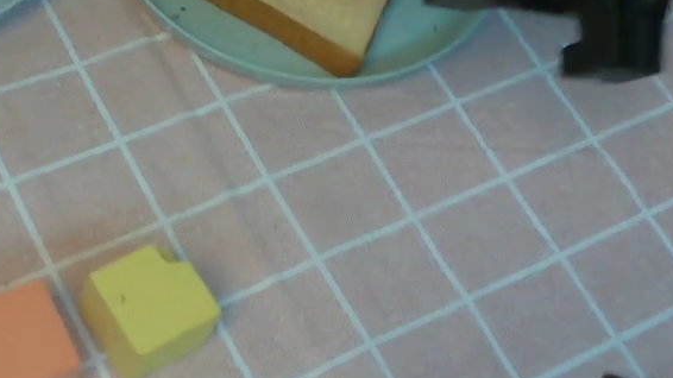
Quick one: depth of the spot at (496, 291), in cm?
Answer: Approx. 48.3 cm
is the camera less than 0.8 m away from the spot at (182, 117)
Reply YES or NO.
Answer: YES
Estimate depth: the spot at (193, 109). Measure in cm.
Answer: Approx. 47.5 cm
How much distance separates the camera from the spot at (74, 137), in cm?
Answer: Approx. 44.9 cm
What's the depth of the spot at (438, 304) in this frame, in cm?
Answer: Approx. 46.9 cm
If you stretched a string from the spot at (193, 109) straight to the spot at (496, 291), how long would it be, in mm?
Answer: Approx. 155 mm
